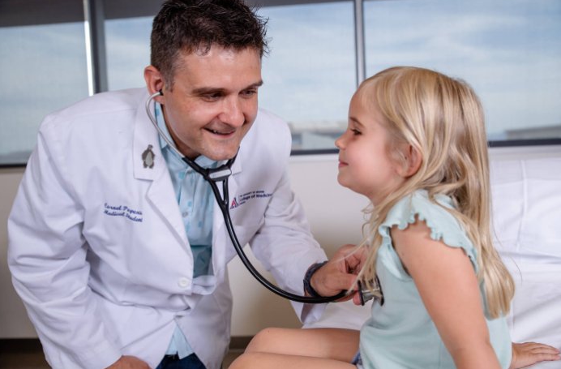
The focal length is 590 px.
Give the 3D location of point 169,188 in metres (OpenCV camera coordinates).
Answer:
(-0.25, 0.01, 1.34)

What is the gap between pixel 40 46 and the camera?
8.50 ft

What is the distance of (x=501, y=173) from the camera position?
175cm

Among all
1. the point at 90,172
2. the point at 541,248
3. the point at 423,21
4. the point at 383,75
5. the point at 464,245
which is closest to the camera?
the point at 464,245

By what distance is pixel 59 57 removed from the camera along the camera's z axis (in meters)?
2.58

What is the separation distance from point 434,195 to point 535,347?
0.45 metres

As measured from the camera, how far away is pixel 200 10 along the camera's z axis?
1.23 metres

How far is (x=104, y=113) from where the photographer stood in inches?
54.7

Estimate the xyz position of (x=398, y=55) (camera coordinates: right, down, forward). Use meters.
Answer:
(0.50, -0.55, 2.51)

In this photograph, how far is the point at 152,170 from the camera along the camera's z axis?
1344 mm

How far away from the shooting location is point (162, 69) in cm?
127

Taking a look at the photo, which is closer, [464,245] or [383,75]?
[464,245]

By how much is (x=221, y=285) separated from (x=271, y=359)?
1.88 feet

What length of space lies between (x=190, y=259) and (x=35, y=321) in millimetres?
414

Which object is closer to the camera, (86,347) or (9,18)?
(86,347)

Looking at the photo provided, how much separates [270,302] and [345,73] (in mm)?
1006

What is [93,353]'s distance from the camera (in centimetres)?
135

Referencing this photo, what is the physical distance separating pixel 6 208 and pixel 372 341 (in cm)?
196

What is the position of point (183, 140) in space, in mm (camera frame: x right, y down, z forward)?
(-215, -97, 1320)

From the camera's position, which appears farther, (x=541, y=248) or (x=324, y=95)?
(x=324, y=95)

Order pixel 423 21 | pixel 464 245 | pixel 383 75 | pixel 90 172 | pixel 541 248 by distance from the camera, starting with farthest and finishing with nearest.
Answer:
pixel 423 21, pixel 541 248, pixel 90 172, pixel 383 75, pixel 464 245

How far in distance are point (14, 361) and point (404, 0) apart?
2276mm

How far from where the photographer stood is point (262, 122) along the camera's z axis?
1.55 m
